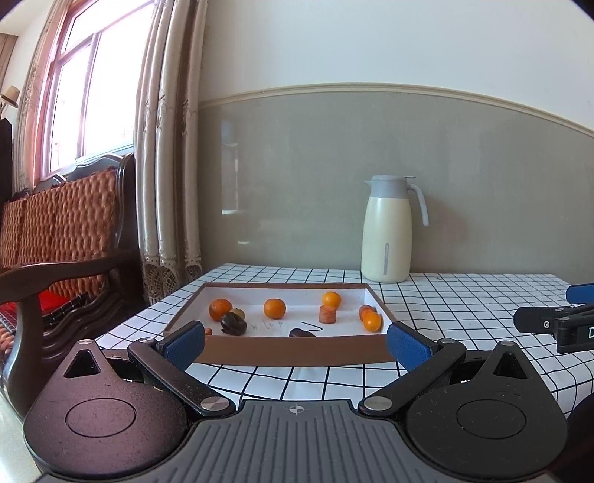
| point <430, 290>/the shallow brown cardboard box near <293, 350> closer to camera | The shallow brown cardboard box near <293, 350>. |
| the cream thermos jug near <387, 230> camera depth | 0.65 m. |
| camera depth of point <120, 269> | 0.77 m. |
